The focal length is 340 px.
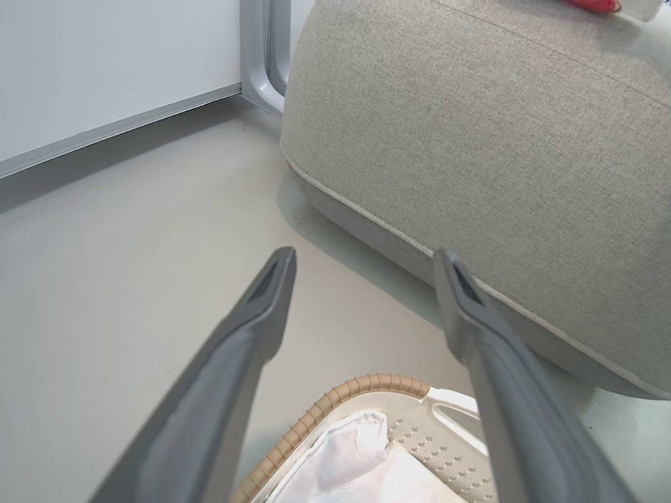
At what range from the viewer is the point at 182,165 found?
1.771ft

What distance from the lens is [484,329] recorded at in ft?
0.255

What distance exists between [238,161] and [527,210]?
0.454 metres

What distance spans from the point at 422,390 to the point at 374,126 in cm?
23.3

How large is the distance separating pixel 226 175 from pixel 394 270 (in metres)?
0.303

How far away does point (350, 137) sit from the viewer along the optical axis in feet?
1.116

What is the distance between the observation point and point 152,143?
559mm

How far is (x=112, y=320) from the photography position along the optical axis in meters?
0.370

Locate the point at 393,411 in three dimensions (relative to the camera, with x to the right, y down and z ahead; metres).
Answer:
(0.044, 0.120, 0.255)

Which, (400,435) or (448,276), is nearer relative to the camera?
(448,276)

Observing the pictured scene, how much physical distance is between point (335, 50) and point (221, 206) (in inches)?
11.11

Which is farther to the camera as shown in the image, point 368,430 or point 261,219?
point 261,219

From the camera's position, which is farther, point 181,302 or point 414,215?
point 181,302

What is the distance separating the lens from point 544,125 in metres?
0.245

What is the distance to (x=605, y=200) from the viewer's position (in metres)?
0.246

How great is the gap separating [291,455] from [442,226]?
0.786 ft

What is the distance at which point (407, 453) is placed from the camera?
289 millimetres

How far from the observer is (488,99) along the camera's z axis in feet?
0.844

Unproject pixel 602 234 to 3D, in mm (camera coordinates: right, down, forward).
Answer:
(215, -14, 257)

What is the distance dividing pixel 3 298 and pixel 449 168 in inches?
18.51

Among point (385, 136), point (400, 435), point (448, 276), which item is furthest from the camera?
point (385, 136)

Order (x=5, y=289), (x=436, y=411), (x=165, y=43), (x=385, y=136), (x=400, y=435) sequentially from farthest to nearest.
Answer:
(x=165, y=43), (x=5, y=289), (x=385, y=136), (x=400, y=435), (x=436, y=411)

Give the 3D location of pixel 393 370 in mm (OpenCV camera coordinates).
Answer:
(68, 139, 397)
